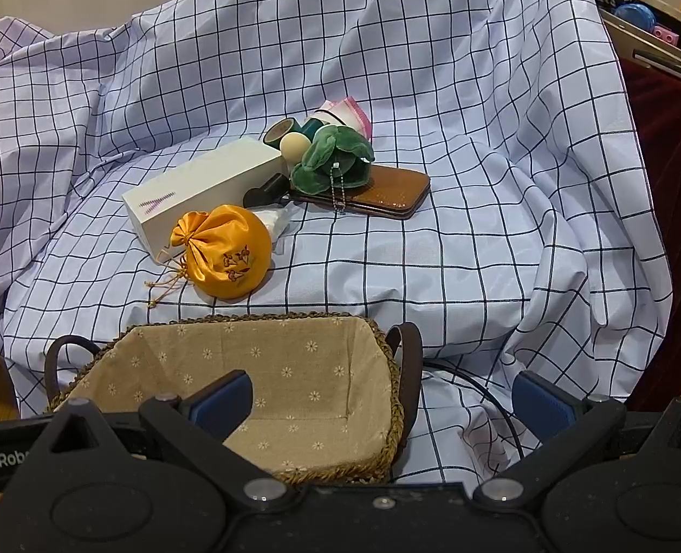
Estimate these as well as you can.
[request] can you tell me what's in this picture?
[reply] a robot gripper is in front of a fabric-lined basket, with a white box, a yellow drawstring pouch, a green plush item, a brown wallet-like case and a few other small things on a checked cloth behind it.
[request] Which one is closer to the lens, the spot at pixel (164, 19) or the checked cloth seen at (457, 254), in this image?
[reply] The checked cloth seen at (457, 254)
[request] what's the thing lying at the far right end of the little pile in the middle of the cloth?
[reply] it's a brown, shiny wallet-like case lying flat.
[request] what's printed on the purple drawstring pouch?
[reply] the drawstring pouch is actually golden yellow, not purple, and it has a small dark design on it.
